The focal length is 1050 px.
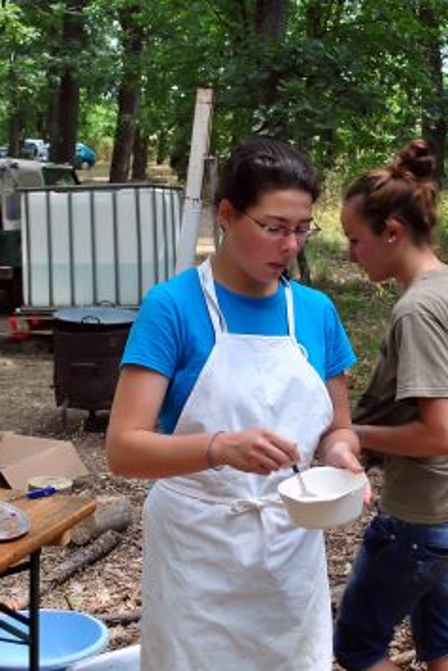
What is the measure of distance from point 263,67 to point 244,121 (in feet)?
3.24

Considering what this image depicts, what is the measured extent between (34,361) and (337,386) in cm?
882

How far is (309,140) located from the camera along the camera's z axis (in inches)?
427

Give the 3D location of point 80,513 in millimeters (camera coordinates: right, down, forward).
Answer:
(-428, 530, 3199)

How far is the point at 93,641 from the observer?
12.9 ft

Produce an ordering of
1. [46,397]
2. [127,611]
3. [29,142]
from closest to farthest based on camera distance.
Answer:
1. [127,611]
2. [46,397]
3. [29,142]

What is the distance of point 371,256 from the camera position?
2753mm

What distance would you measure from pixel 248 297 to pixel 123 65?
18.5m

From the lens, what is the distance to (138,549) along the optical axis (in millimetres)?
5513

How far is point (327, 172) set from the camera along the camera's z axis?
15950mm

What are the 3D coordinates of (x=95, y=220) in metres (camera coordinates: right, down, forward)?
(-1.28, -1.15, 10.55)

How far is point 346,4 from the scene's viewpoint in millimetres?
15737

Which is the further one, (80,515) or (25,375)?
(25,375)

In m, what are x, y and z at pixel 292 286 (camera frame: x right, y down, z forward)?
(0.15, -0.11, 2.30)

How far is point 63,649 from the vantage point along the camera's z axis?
3957 mm

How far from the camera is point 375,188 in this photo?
8.82 feet

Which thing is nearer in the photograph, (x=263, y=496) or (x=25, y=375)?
(x=263, y=496)

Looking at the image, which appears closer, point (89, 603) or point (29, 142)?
point (89, 603)

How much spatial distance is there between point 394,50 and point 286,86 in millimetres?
3494

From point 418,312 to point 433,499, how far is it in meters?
0.50

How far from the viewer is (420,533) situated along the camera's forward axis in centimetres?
272

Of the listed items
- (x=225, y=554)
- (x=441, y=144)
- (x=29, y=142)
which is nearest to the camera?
(x=225, y=554)

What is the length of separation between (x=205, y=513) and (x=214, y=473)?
0.26 ft
